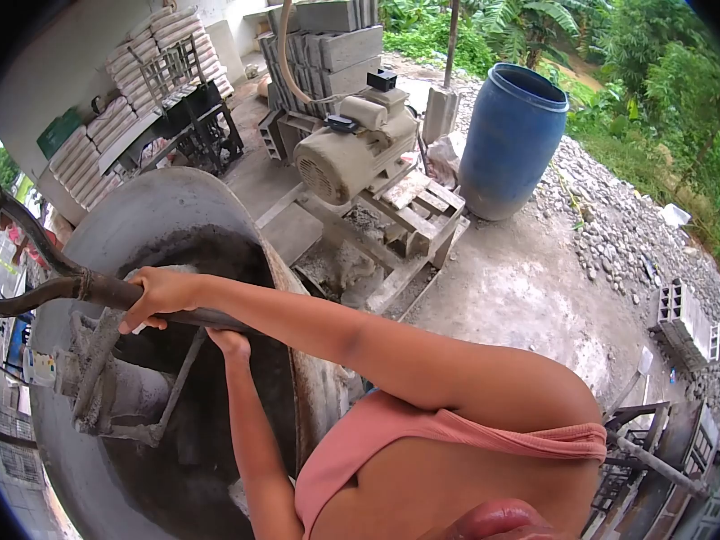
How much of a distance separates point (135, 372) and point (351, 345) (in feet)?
2.344

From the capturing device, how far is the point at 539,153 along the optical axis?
1017 mm

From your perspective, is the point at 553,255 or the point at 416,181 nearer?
the point at 416,181

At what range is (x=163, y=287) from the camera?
0.861 ft

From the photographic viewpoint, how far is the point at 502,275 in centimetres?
148.5

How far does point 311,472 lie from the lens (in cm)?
26.3

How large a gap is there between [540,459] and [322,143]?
31.93 inches

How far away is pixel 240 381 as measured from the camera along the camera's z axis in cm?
40.5

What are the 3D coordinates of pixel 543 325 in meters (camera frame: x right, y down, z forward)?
(1.061, 0.309, 1.323)

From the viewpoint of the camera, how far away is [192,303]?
29.4cm

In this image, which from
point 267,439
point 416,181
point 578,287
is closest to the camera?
point 267,439

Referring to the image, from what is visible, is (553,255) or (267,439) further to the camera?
(553,255)

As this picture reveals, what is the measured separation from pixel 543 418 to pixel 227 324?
0.452 m

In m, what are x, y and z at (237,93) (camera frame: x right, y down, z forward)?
(-1.548, -2.228, 2.706)

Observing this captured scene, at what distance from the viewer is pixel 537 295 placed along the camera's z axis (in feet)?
4.656

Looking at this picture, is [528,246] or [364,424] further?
[528,246]

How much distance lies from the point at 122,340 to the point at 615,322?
280.8 cm

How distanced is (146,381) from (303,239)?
4.138 ft

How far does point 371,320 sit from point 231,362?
0.268 meters

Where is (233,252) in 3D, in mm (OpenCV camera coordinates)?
(-495, -73, 1005)

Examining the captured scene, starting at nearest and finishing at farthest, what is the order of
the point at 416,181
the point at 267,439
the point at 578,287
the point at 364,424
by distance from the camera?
1. the point at 364,424
2. the point at 267,439
3. the point at 416,181
4. the point at 578,287

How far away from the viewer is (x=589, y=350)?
3.983ft

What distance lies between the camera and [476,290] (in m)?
1.471
